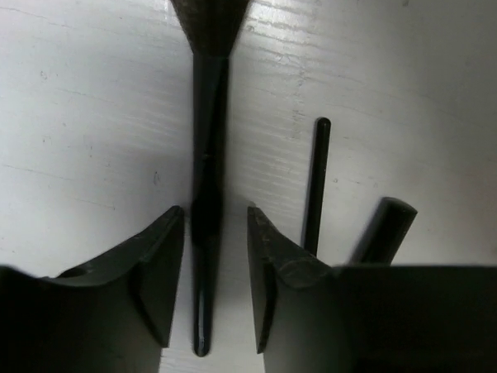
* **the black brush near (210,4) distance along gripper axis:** 0.040 meters
